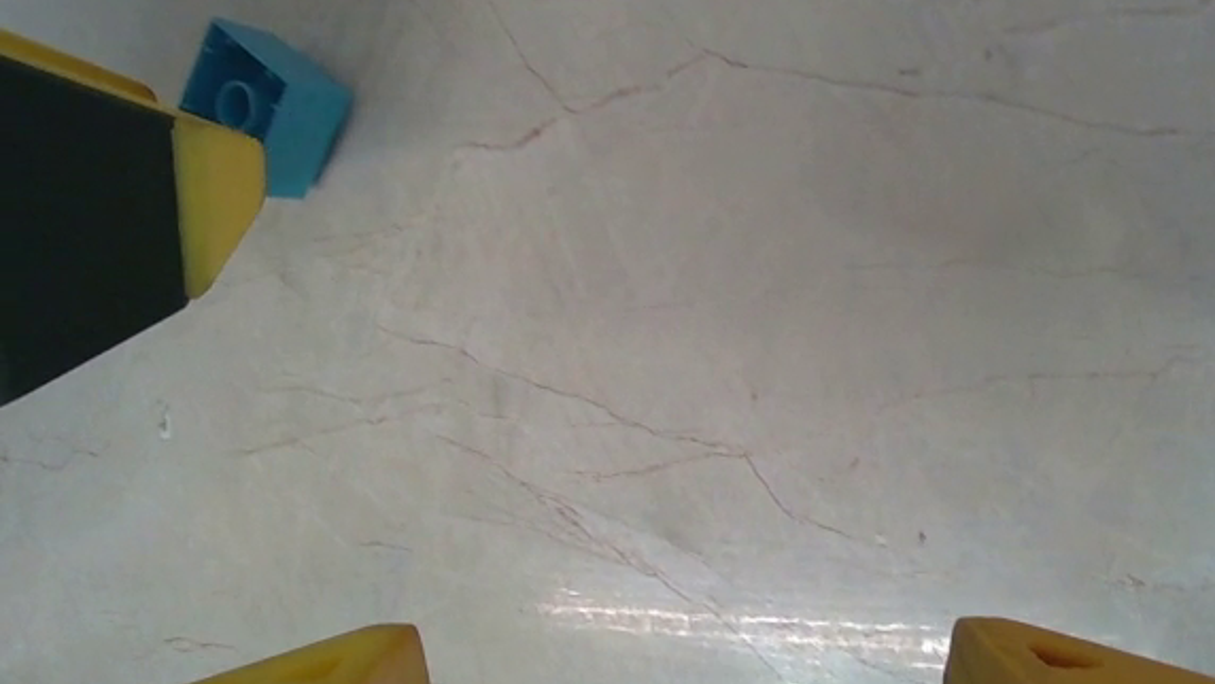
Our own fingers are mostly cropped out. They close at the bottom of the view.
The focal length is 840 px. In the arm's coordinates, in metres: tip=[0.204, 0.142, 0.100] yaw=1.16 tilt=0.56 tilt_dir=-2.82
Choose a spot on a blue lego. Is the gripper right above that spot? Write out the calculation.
Blue lego: pixel (251, 83)
Where the gripper would land: (846, 495)
Error right in the image: about -0.140 m
Error up in the image: about 0.097 m
Image right, in the arm's axes = (cos(yaw), sin(yaw)) = (cos(1.16), sin(1.16)) = (0.399, 0.917)
Image up, in the arm's axes = (-sin(yaw), cos(yaw)) = (-0.917, 0.399)
Move = error right * image right + error up * image up = -0.140 * (0.399, 0.917) + 0.097 * (-0.917, 0.399) = (-0.145, -0.090) m
Goal = tip + move = (0.204, 0.142) + (-0.145, -0.090) = (0.059, 0.052) m
Distance to move = sqrt((-0.145)^2 + (-0.090)^2) = 0.171 m
Lined up (within 0.02 m)? 0.171 >= 0.02, so no
